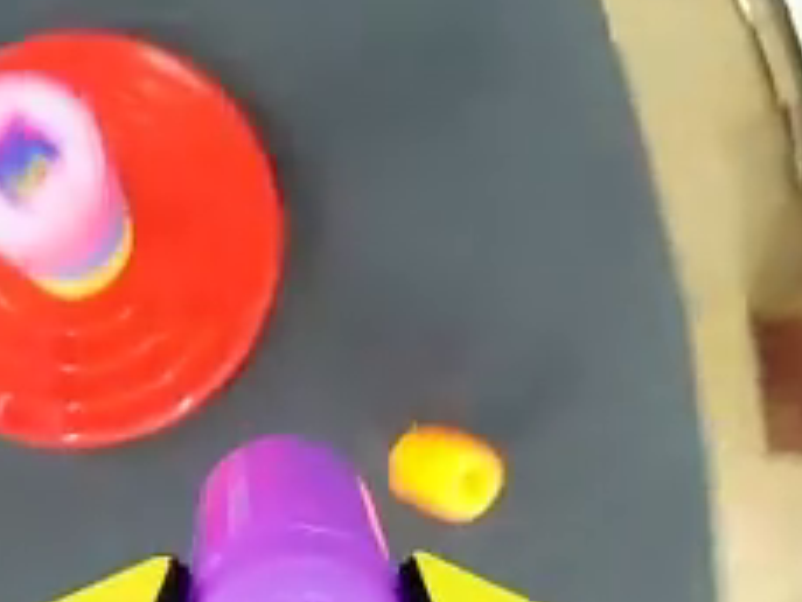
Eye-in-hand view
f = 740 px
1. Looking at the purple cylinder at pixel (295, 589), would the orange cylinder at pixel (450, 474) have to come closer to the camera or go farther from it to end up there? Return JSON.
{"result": "closer"}
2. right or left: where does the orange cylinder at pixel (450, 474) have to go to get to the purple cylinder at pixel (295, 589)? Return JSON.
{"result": "left"}
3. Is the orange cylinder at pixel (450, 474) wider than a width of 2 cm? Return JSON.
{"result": true}
